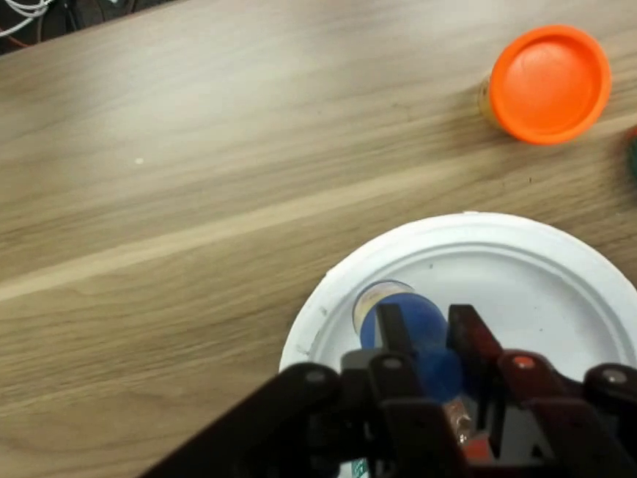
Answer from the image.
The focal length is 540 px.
Prompt: How far should the jaws open to grab the orange lid at column 550, row 75? I need it in cm. Leave out the unit.
Response: 5.2

Prompt: Tell me how far into the scene the orange lid at column 550, row 75 sits, measured from the camera. I need it in cm. Leave out the unit.
Response: 23.8

